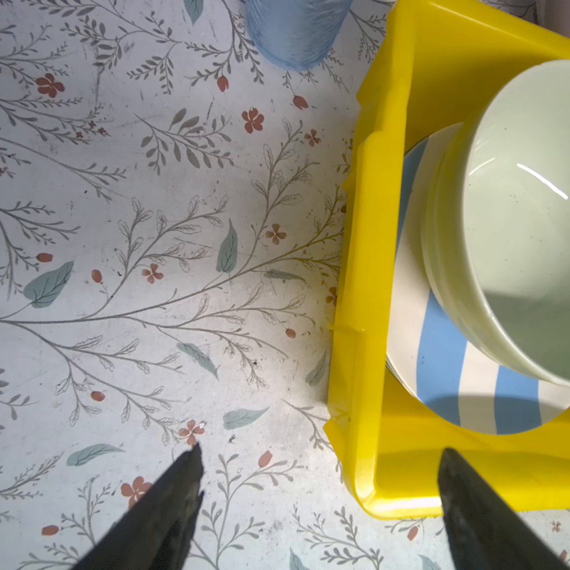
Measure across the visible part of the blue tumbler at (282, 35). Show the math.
Real size: about 6.0 cm
Opposite edges: (250, 35), (336, 35)
Size in the image = 336 - 250 = 86 px
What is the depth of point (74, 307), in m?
0.203
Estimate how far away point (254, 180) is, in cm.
23.4
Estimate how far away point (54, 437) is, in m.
0.198
